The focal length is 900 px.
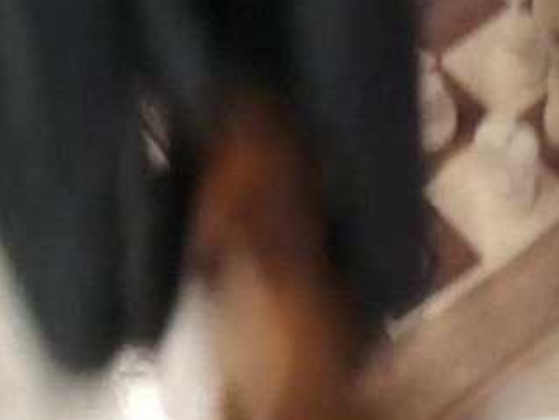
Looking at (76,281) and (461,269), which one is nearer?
(76,281)

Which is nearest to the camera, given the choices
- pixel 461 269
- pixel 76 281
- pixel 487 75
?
pixel 76 281

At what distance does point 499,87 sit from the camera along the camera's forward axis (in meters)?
0.26

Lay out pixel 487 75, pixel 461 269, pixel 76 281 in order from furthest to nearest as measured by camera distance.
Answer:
pixel 487 75 → pixel 461 269 → pixel 76 281

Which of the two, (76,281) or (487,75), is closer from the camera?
(76,281)

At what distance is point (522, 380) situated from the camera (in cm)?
25.4

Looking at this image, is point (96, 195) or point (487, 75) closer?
point (96, 195)

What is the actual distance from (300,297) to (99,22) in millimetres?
20

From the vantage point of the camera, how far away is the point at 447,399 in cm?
23.4

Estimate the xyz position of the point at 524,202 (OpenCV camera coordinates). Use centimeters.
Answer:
(6.7, -0.2, 24.1)

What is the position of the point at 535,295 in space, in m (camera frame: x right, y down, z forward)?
(0.069, 0.023, 0.238)

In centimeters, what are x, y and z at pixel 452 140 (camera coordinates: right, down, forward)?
(5.1, -2.0, 26.1)

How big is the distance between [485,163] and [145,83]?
185mm

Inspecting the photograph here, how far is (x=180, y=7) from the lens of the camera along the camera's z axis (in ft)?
0.19

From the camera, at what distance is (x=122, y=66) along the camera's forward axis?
5.1 cm

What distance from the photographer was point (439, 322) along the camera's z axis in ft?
0.79

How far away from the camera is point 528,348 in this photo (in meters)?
0.23

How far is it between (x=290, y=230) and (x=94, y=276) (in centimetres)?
1.2

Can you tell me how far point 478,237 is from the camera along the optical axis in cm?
24.8

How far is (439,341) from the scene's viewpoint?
0.24m

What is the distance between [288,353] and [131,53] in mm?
20

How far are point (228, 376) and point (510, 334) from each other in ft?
0.65
